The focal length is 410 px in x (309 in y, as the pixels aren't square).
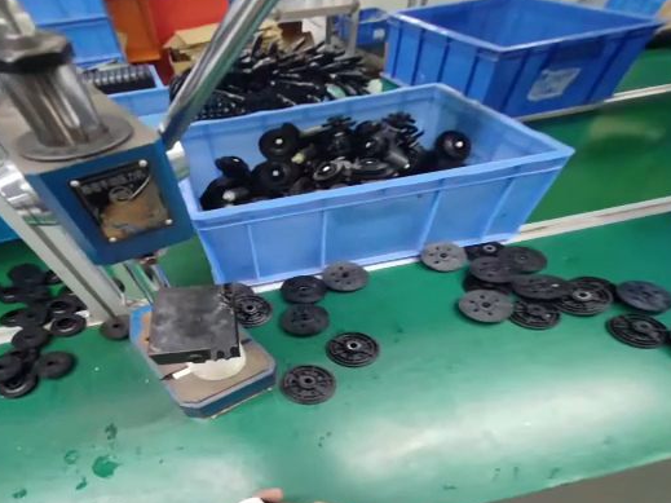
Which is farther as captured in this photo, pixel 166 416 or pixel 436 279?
pixel 436 279

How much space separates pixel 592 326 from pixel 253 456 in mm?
456

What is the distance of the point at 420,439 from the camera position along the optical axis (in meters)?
0.402

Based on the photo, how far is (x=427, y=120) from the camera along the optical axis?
831mm

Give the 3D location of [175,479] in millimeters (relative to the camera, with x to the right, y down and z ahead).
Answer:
(-159, 301, 339)

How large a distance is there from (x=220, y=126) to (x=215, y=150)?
0.155ft

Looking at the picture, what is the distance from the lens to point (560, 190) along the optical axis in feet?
7.471

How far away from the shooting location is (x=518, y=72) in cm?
96.1

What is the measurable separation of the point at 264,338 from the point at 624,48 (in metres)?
1.017

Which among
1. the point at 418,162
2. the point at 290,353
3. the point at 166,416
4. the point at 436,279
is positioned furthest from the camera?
the point at 418,162

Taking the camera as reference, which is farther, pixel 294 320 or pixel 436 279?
pixel 436 279

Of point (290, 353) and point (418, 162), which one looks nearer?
point (290, 353)

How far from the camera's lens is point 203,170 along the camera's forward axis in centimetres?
73.9

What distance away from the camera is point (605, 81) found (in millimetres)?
1069

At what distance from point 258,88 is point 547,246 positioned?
632mm

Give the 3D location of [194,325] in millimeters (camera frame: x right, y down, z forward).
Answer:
(-120, 83, 329)

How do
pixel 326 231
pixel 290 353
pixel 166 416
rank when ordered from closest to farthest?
1. pixel 166 416
2. pixel 290 353
3. pixel 326 231

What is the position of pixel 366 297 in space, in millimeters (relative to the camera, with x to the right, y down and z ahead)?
(40, 86, 568)

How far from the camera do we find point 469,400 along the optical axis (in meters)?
0.451

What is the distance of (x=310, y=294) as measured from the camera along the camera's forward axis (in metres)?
0.566

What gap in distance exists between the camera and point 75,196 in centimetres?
19.0

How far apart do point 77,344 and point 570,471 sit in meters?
0.588

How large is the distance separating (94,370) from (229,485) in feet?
0.839
